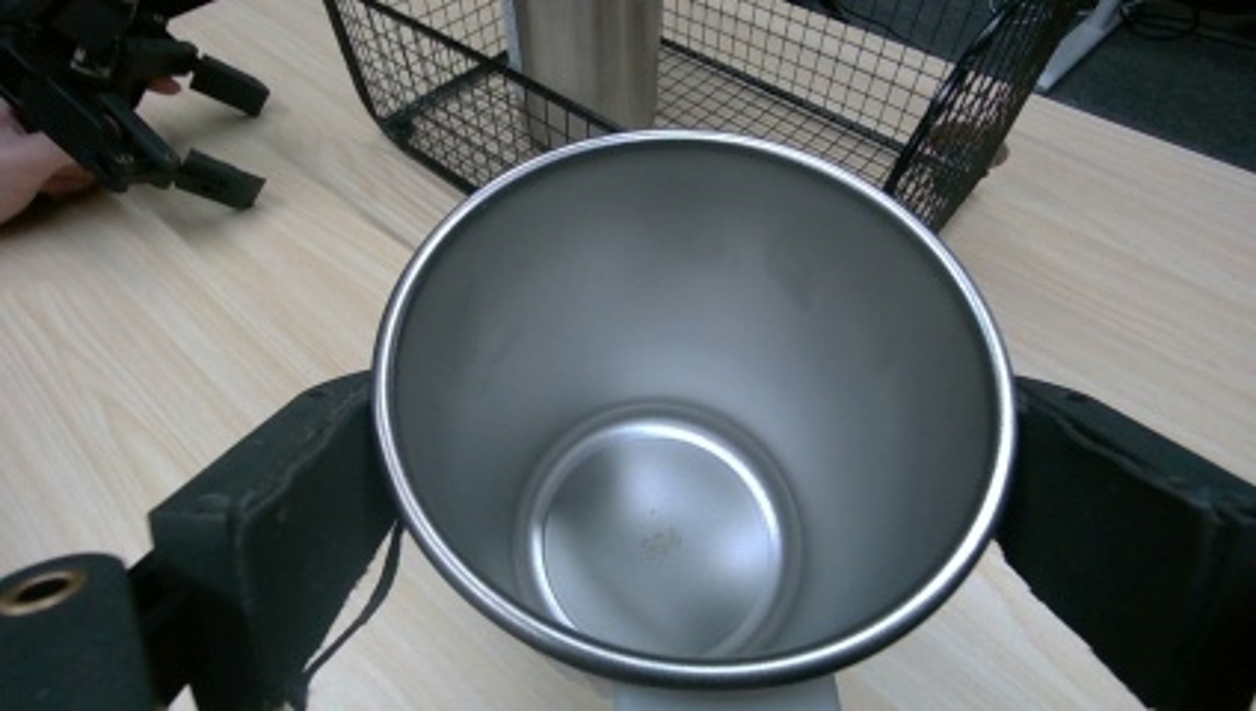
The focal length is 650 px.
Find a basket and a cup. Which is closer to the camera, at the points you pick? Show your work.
Basket: at (878, 81), depth: about 46.0 cm
Cup: at (694, 422), depth: about 13.9 cm
Depths: 13.9 < 46.0
Answer: cup
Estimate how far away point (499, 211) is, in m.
0.101
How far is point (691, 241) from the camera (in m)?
0.117
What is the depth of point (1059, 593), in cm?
7.6
